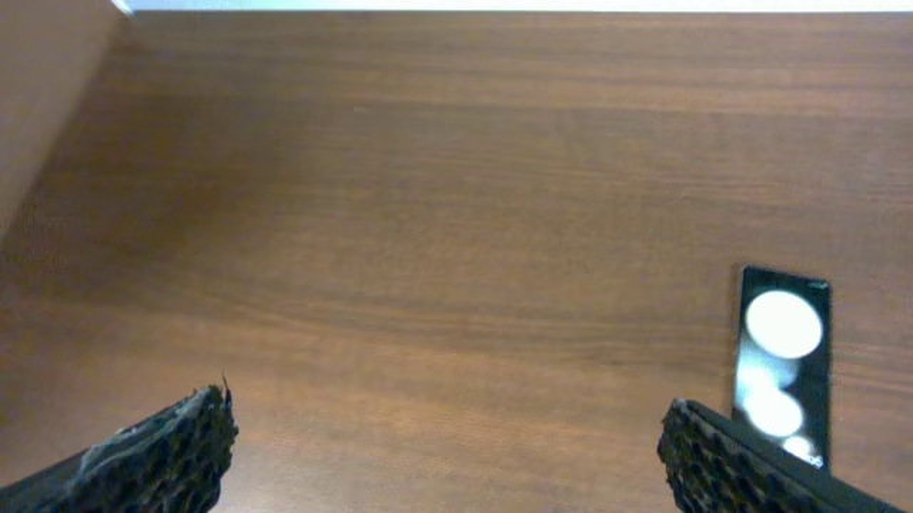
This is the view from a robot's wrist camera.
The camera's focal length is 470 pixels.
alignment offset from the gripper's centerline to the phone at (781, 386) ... 26.1 cm to the right and 18.4 cm down
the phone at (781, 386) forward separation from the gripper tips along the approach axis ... 21.6 cm
